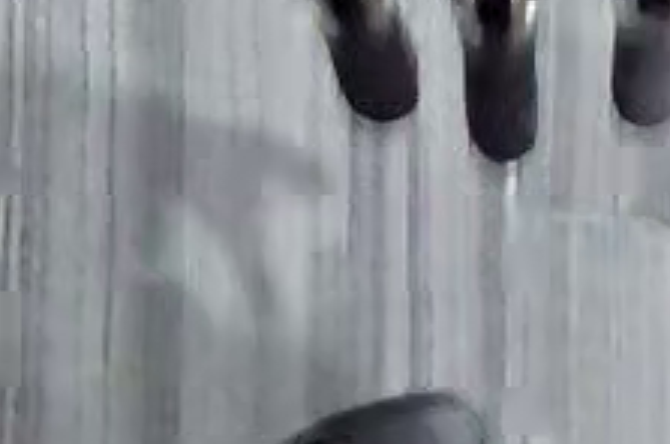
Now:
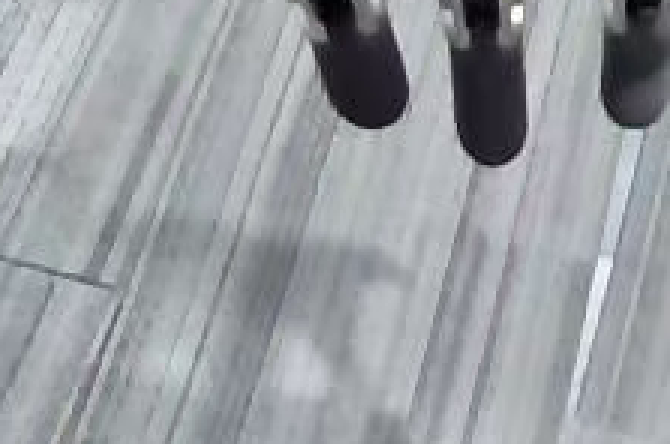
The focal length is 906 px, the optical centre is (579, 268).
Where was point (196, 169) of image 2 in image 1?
[43, 24]
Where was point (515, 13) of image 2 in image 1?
on the gripper
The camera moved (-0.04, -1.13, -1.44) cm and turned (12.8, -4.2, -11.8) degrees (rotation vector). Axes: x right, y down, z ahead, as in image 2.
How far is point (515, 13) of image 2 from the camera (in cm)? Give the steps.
Same point in image 1: it moves with the camera, so can't triangulate
Estimated depth ≈ 15.8 cm
